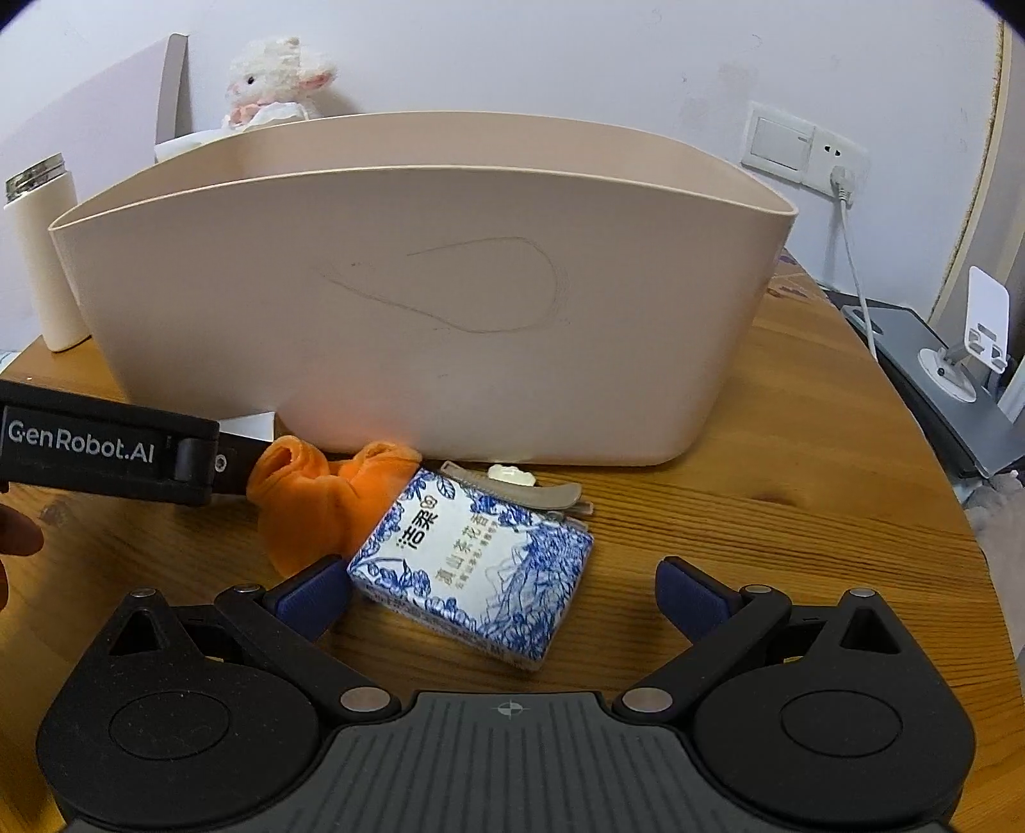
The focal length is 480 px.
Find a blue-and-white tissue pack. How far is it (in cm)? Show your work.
Position in the image: (478, 568)
Edge pixels: (380, 522), (567, 606)
Span in the image = √((567 - 380)² + (606 - 522)²) = 205 px
True span ≈ 6.3 cm
Depth = focal length · true span / span in the image = 480 · 6.3 / 205 = 14.8 cm
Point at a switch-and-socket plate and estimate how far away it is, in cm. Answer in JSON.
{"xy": [785, 145], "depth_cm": 43.6}
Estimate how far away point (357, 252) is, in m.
0.119
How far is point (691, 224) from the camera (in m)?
0.113
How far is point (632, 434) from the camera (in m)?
0.176
